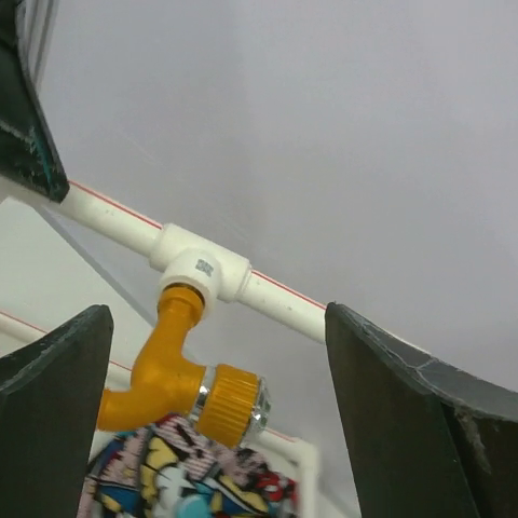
What's the distance between the gripper's fingertips and the orange-yellow faucet at (182, 378)? (Unit: mm) Leave out the unit.
=> 95
